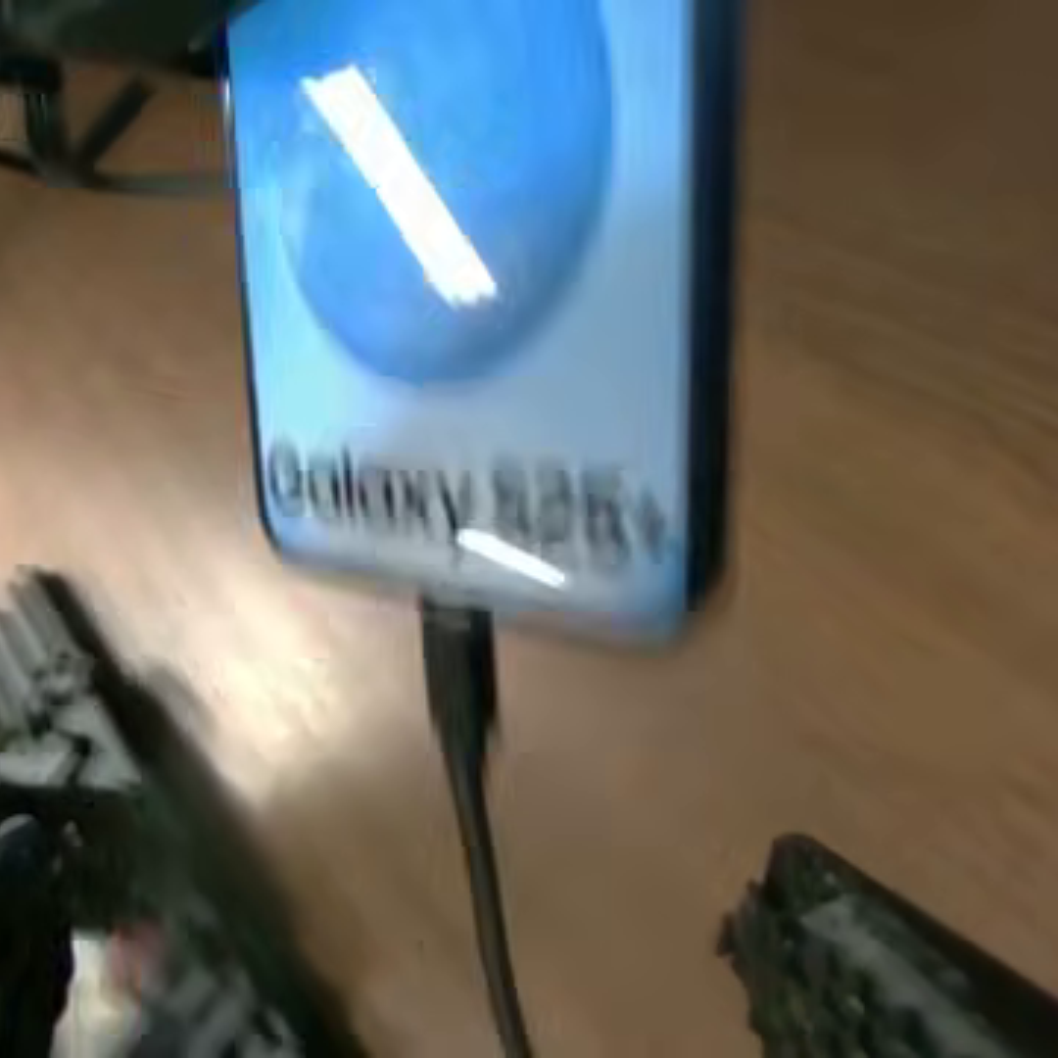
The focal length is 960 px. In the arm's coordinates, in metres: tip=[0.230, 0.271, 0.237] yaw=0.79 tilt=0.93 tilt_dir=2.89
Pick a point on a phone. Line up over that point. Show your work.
Phone: pixel (486, 142)
Where the gripper would land: (869, 866)
Gap right in the picture ≈ 0.014 m (as if seen from straight overhead; perspective puts the point's pixel left of the landing spot)
Gap up in the picture ≈ 0.080 m
Picture right, in the arm's axes = (cos(yaw), sin(yaw)) = (cos(0.79), sin(0.79)) = (0.704, 0.710)
Picture up, in the arm's axes = (-sin(yaw), cos(yaw)) = (-0.710, 0.704)
Move = gap right × picture right + gap up × picture up = 0.014 × (0.704, 0.710) + 0.080 × (-0.710, 0.704) = (-0.047, 0.066) m
New position = tip + move = (0.230, 0.271) + (-0.047, 0.066) = (0.183, 0.337) m
Distance to move = √((-0.047)² + 0.066²) = 0.081 m
Lined up to begin with (within 0.02 m)? 0.081 ≥ 0.02, so no
